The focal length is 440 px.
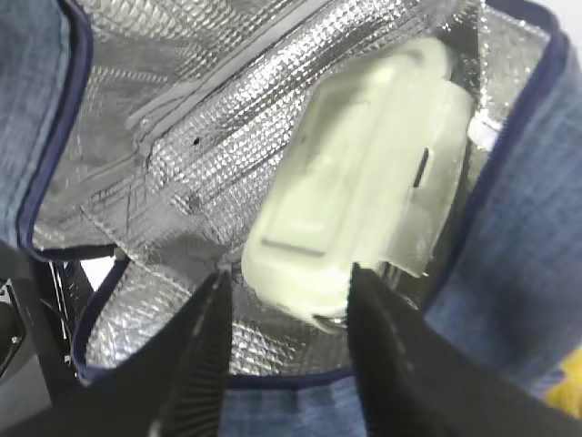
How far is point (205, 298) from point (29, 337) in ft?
1.634

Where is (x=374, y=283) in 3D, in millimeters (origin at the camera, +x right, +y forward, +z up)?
(19, 104, -19)

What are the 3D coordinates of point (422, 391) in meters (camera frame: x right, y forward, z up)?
(0.019, 0.066, -0.028)

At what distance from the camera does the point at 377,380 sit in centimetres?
8.9

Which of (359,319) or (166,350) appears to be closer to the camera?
(166,350)

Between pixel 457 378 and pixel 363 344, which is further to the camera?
pixel 363 344

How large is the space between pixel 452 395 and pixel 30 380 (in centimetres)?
54.5

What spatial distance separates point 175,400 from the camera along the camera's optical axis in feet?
0.224

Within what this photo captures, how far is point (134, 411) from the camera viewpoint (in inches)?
2.40

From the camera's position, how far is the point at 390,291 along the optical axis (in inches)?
3.97

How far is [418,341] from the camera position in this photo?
81mm

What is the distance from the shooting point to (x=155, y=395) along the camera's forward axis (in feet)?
0.216

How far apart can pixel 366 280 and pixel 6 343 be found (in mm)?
536

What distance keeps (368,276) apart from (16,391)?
546mm

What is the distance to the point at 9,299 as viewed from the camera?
51.5 cm

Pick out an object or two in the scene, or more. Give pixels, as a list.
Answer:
- lunch box (364,210)

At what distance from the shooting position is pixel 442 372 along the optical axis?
72mm

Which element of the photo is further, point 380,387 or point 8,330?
point 8,330
